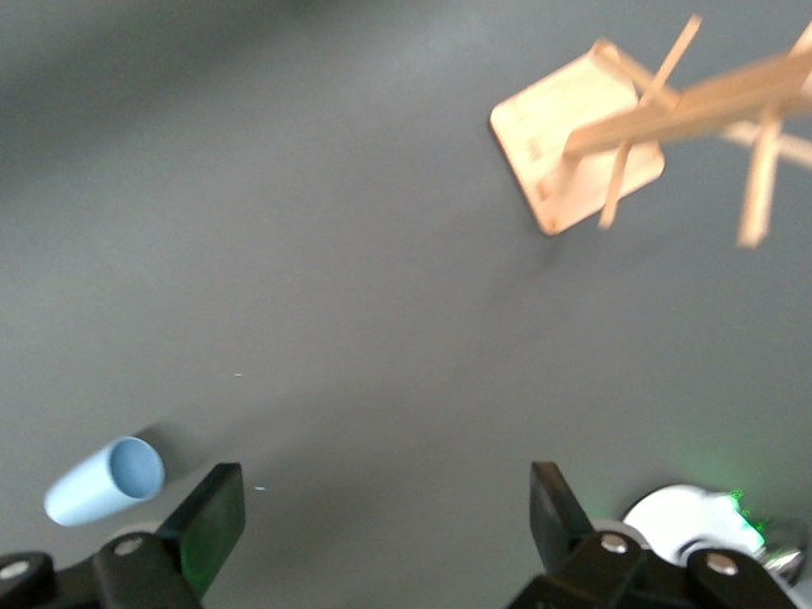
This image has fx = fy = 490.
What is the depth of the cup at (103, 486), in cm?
56.4
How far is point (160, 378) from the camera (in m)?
0.59
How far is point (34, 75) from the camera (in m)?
0.52
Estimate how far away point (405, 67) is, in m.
0.54
